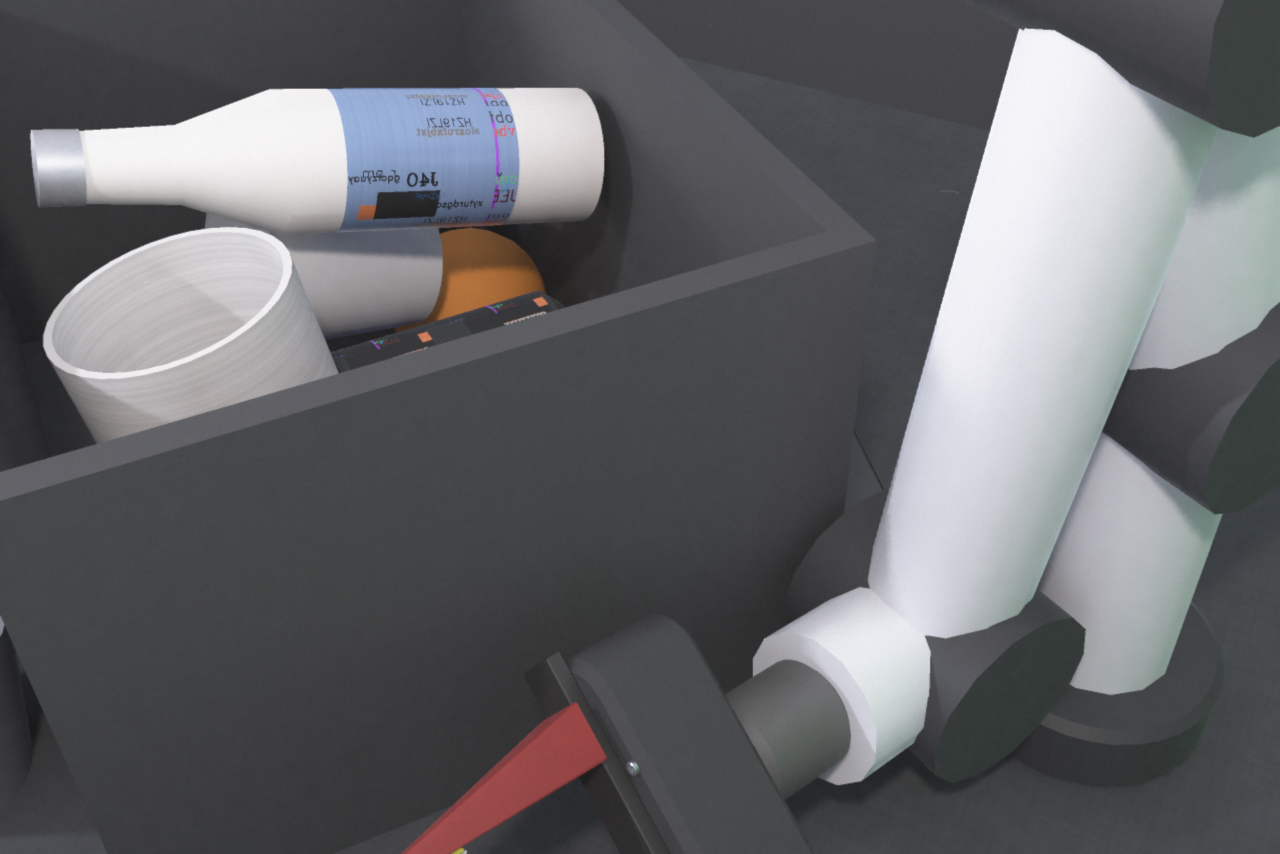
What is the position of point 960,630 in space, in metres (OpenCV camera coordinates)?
(0.116, 0.073, 0.524)

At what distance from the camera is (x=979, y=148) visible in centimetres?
96.7

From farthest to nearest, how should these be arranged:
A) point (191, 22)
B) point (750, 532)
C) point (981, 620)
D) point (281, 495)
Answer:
1. point (191, 22)
2. point (750, 532)
3. point (981, 620)
4. point (281, 495)

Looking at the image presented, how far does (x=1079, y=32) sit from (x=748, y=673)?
13.29 inches

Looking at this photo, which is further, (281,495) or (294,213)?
(294,213)

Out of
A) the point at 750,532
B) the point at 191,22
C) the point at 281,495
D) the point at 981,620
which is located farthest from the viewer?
the point at 191,22

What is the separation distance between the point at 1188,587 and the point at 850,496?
7.51 inches

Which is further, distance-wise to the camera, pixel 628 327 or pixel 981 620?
pixel 981 620

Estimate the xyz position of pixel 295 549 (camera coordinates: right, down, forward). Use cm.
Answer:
(-11.0, 3.9, 46.5)

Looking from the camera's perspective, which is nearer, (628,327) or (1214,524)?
(628,327)

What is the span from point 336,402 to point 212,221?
29.5 cm

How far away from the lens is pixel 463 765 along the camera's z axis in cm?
57.3

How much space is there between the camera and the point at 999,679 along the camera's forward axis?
52.7cm

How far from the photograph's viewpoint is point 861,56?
2.930 m

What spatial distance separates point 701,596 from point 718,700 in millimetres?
90

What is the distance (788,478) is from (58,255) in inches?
17.88

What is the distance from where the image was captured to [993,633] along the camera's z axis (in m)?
0.521

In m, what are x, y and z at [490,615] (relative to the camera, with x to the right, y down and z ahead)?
(-0.054, 0.068, 0.526)

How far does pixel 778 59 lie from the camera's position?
9.590 ft

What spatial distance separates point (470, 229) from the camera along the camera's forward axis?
752 mm

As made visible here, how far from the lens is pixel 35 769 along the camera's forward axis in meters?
0.601

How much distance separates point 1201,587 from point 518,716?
0.326 m

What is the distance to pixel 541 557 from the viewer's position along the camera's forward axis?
1.704ft
